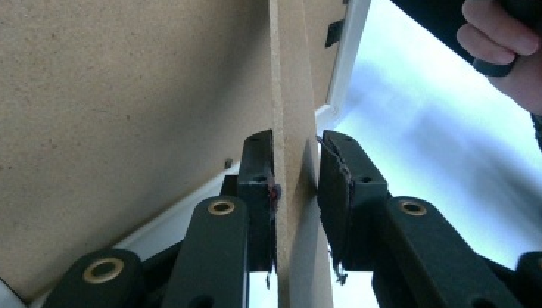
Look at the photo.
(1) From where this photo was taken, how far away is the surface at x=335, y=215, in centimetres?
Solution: 8.4
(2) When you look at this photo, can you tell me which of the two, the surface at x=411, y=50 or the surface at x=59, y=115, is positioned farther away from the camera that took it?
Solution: surface at x=411, y=50
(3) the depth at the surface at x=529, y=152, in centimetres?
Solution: 37.0
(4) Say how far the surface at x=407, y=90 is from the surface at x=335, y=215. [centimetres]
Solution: 30.1
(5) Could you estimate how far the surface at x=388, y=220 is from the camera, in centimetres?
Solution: 6.8
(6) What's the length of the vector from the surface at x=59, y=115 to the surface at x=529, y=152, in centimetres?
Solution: 45.5
